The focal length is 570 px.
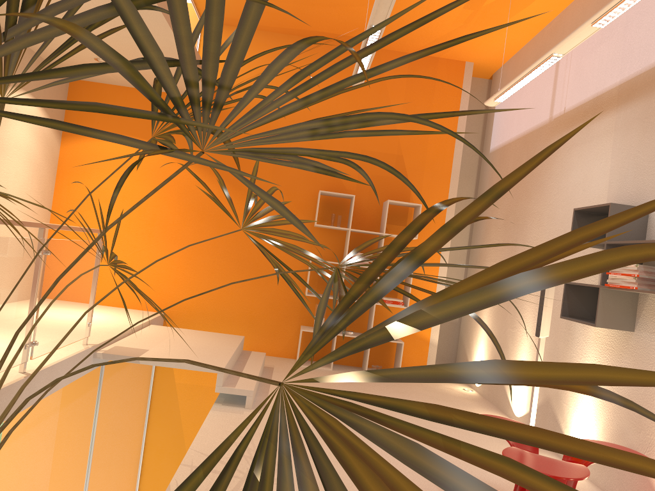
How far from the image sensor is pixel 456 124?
22.7 feet

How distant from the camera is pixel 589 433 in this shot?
393 cm

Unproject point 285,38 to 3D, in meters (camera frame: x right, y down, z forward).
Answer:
(-0.50, -2.49, 6.81)

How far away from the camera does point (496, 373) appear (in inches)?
25.2

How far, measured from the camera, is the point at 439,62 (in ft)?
22.7

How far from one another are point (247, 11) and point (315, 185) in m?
5.97

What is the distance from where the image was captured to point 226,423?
404 centimetres

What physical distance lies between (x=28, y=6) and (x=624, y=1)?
3.03 meters

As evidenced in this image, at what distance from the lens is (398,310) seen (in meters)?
6.85

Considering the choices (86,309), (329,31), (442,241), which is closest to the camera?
(442,241)

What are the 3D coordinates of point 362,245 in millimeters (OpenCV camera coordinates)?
(112, -1, 1822)

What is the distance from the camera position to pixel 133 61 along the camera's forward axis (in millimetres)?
929

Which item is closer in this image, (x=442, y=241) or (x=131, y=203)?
(x=442, y=241)

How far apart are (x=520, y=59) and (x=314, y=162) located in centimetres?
562

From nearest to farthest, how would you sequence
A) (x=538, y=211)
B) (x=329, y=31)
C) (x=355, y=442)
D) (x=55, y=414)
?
(x=355, y=442) < (x=55, y=414) < (x=538, y=211) < (x=329, y=31)

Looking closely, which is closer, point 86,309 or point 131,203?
point 86,309

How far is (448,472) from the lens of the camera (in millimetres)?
604

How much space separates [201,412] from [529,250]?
257 inches

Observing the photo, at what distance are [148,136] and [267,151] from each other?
596 cm

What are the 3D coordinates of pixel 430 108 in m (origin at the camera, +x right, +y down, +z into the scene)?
(1.26, -1.67, 6.89)

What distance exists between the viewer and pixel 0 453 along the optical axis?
3.19 metres

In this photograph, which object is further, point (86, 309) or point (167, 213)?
point (167, 213)

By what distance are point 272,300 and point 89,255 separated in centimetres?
291
